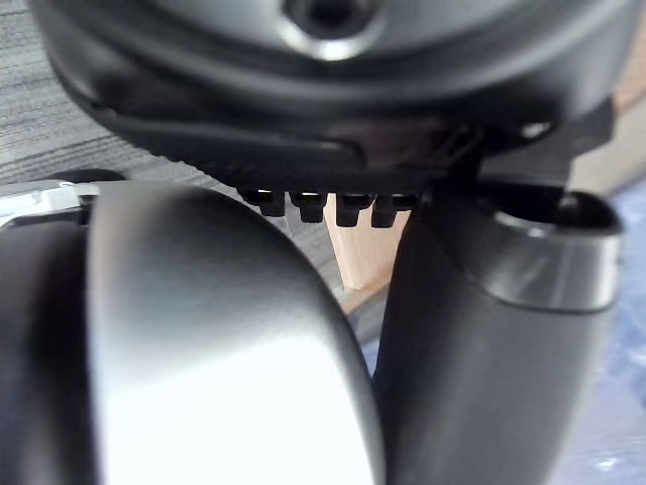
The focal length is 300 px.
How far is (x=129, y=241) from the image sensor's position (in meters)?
0.065

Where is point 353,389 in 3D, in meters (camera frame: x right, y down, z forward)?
(0.004, 0.028, 0.064)

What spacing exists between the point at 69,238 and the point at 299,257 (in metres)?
0.051

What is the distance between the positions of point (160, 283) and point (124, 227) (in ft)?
0.055

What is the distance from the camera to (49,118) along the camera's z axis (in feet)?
1.514

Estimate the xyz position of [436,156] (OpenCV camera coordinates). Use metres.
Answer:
(0.018, -0.019, 0.055)

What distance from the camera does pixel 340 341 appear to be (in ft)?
0.224

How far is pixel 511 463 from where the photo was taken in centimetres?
5.8

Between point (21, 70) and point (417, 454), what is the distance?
0.681 metres

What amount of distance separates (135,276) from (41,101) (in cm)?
61.3

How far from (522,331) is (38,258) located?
0.310ft

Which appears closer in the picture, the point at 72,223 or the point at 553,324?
the point at 553,324

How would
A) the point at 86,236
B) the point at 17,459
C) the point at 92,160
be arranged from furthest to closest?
the point at 92,160 > the point at 86,236 > the point at 17,459

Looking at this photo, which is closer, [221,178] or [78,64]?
[78,64]

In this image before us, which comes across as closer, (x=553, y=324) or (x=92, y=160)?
(x=553, y=324)

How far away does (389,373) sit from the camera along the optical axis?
0.065 meters

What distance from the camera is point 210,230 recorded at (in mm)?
70

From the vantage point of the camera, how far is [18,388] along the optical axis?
1.80 inches

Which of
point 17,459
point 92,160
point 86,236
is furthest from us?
point 92,160

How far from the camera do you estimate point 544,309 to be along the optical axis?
47 mm

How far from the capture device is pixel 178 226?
0.069m

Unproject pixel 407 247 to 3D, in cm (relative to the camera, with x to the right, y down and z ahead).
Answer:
(1.5, -0.2, 6.5)
